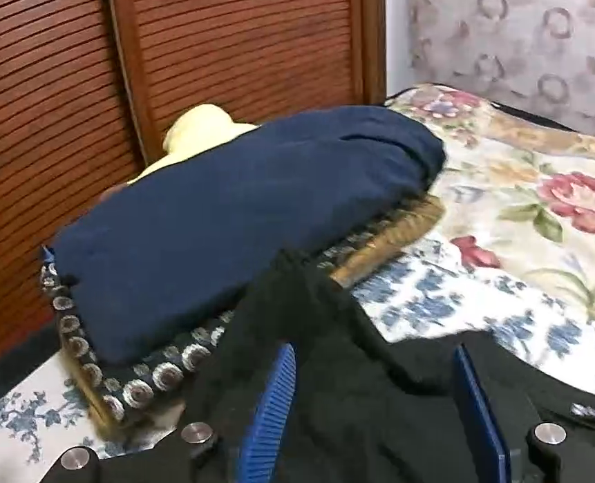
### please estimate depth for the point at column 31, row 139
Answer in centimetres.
69.0

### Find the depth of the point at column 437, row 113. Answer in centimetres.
118.8

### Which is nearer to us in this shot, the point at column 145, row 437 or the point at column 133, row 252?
point at column 145, row 437

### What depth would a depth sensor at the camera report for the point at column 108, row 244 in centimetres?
30.6

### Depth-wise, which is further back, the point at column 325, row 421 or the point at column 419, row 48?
point at column 419, row 48

